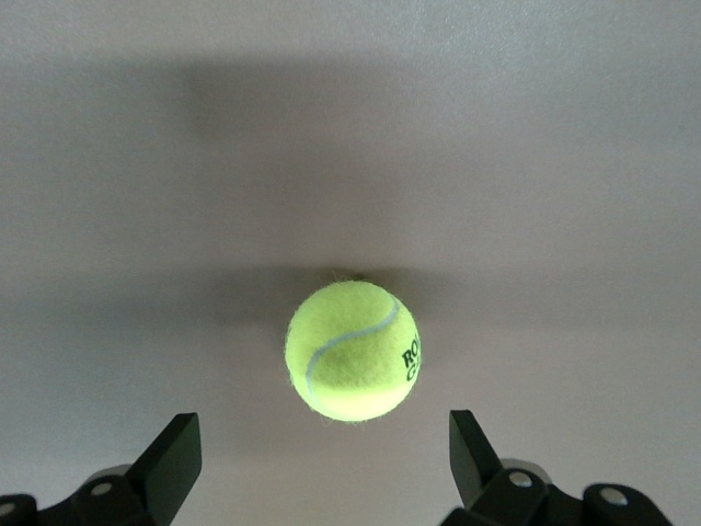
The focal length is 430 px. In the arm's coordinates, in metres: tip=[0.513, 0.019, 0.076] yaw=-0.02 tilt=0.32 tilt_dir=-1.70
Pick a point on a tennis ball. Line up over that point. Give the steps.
Tennis ball: pixel (352, 344)
Where the gripper would land: (329, 376)
Offset right in the image ~ 0.010 m
Offset up in the image ~ 0.012 m
Image right, in the arm's axes = (cos(yaw), sin(yaw)) = (cos(-0.02), sin(-0.02)) = (1.000, -0.020)
Image up, in the arm's axes = (-sin(yaw), cos(yaw)) = (0.020, 1.000)
Move = offset right * image right + offset up * image up = 0.010 * (1.000, -0.020) + 0.012 * (0.020, 1.000) = (0.010, 0.012) m
Goal = tip + move = (0.513, 0.019) + (0.010, 0.012) = (0.523, 0.031) m
Length of the move = sqrt(0.010**2 + 0.012**2) = 0.016 m
Lined up to begin with (within 0.02 m)? 0.016 < 0.02, so yes
